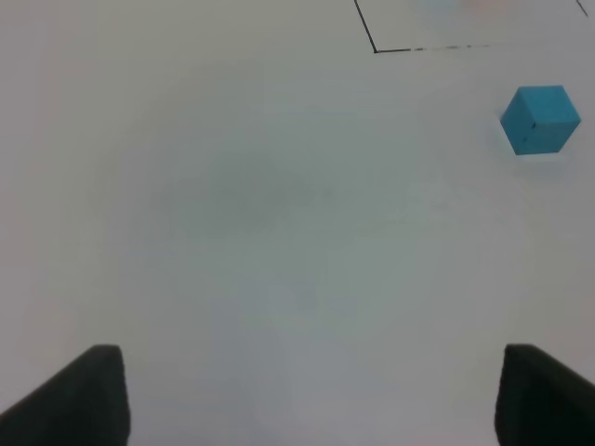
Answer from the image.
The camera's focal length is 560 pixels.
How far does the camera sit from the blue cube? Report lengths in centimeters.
about 40.1 centimetres
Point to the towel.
not in view
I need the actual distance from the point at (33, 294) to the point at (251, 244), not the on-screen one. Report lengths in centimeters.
about 13.2 centimetres
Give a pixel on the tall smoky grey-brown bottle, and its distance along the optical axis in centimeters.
not visible
